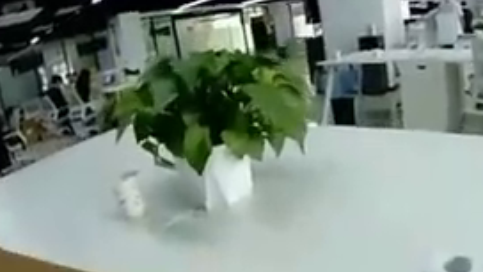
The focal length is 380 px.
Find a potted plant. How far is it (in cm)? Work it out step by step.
Position in the image: (205, 112)
Opposite edges: (169, 59), (255, 159)
Span in pixels = √((255 - 169)² + (159 - 59)²) = 132 px
Real span ≈ 22.4 cm
Depth = focal length × real span / span in pixels = 380 × 22.4 / 132 = 64.5 cm
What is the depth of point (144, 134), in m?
0.641
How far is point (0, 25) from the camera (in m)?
4.580
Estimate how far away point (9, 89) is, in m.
5.008
